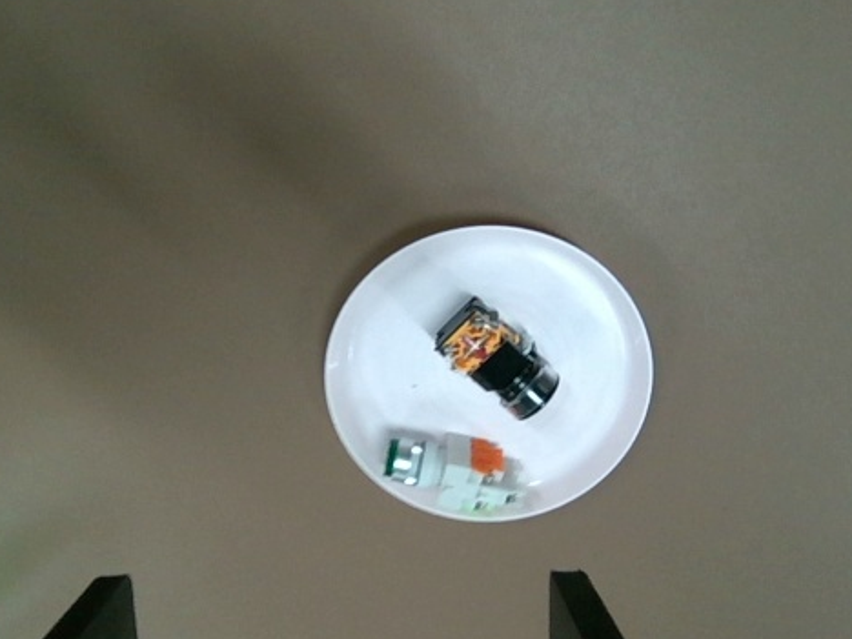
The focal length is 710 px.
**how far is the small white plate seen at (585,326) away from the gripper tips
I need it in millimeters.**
The small white plate seen at (585,326) is located 270 mm from the end effector's fingertips.

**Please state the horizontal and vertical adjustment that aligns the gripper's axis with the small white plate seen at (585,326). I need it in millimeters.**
The sideways and vertical offset from the gripper's axis to the small white plate seen at (585,326) is 124 mm to the right and 33 mm up.

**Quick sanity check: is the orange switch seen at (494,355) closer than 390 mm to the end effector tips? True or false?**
true

